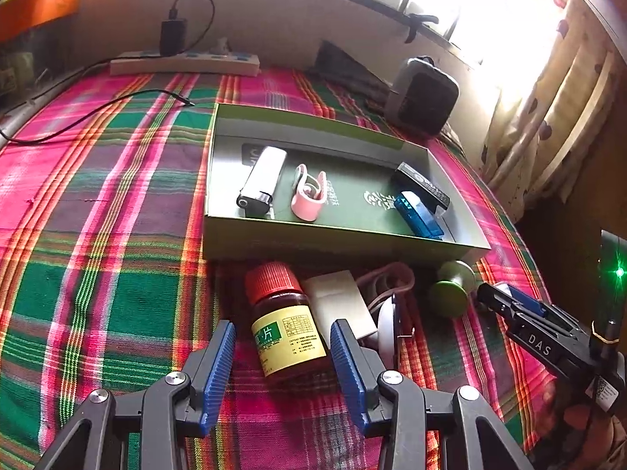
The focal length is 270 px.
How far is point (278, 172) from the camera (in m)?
0.20
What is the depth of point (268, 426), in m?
0.11
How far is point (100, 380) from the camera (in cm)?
9.9
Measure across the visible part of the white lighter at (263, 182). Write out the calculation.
Real size ≈ 2.2 cm
Endpoints: (247, 177), (275, 186)
Size in the image = sqrt((275 - 247)^2 + (186 - 177)^2) = 29 px
